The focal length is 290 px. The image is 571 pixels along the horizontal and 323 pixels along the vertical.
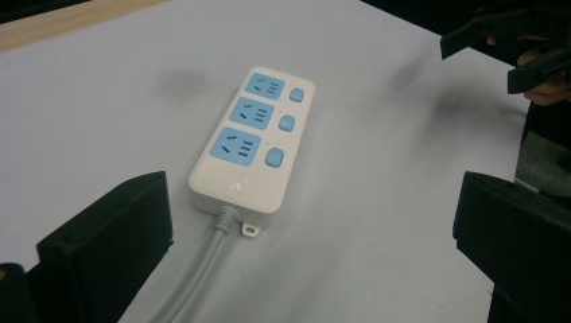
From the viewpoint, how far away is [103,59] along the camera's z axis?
0.33m

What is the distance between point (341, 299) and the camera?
206mm

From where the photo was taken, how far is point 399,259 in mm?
232

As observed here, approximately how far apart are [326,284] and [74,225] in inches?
7.23

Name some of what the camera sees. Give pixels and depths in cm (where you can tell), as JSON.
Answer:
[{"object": "cord", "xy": [198, 273]}, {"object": "strip", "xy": [249, 144], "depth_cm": 24.4}]

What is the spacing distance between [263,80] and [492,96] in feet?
1.08

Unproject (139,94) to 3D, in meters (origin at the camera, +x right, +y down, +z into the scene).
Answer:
(-0.151, -0.069, 0.301)

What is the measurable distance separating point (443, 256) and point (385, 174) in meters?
0.09

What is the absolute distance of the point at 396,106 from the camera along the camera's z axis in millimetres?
355

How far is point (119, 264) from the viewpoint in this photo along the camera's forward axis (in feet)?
0.21

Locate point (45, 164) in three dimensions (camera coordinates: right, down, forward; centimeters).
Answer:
(-19.5, 0.3, 23.5)

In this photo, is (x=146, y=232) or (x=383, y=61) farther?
(x=383, y=61)

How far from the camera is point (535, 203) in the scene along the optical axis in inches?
2.64

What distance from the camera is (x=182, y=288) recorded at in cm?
19.4

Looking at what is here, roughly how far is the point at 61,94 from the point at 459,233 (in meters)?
0.35

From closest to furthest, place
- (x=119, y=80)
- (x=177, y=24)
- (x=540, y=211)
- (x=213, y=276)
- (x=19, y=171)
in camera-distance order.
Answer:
(x=540, y=211) → (x=213, y=276) → (x=19, y=171) → (x=119, y=80) → (x=177, y=24)

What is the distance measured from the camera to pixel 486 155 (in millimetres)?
327

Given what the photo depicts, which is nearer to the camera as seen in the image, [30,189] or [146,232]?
[146,232]
